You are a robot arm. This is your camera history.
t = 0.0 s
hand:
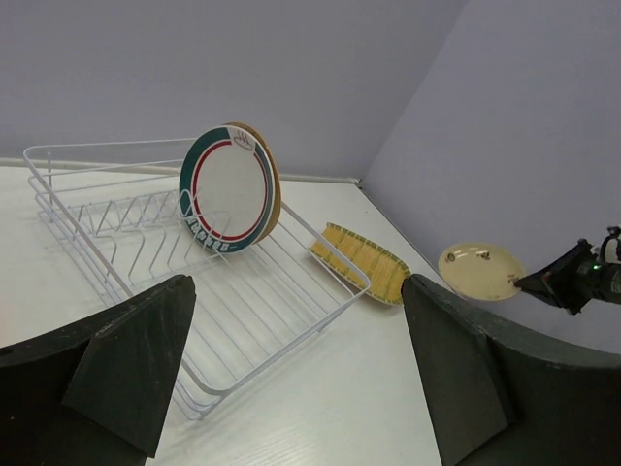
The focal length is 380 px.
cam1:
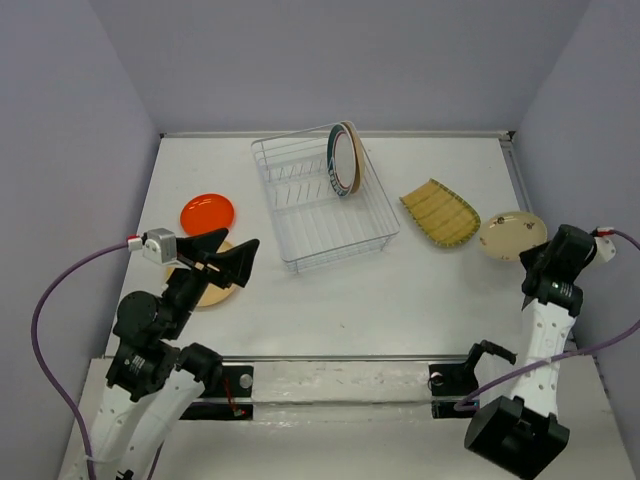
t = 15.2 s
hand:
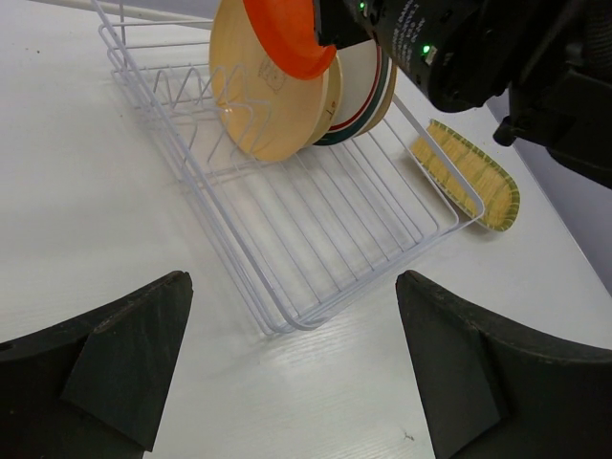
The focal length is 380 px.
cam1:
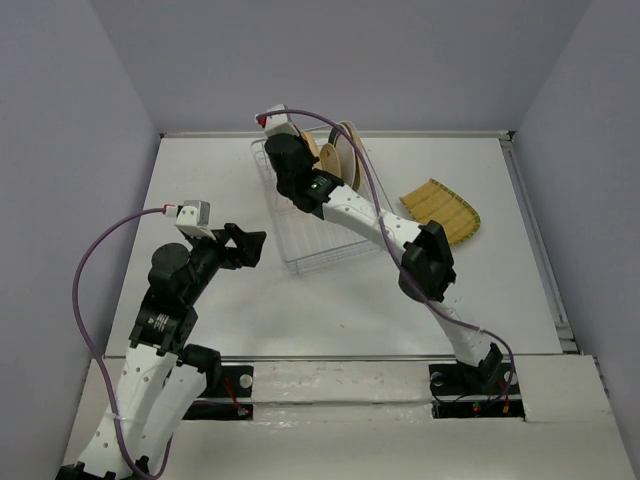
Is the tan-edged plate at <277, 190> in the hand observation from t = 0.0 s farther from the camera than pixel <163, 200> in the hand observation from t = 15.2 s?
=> Yes
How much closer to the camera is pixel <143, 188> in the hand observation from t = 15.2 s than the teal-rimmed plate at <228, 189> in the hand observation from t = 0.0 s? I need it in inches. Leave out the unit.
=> 7.8
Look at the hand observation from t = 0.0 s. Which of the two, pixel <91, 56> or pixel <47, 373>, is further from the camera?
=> pixel <91, 56>
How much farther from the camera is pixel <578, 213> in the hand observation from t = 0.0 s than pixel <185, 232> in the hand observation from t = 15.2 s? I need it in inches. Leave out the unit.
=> 13.0
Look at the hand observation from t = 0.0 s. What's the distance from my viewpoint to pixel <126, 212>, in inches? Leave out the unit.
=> 24.2
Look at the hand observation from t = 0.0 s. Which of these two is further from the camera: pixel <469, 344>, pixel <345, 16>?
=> pixel <345, 16>
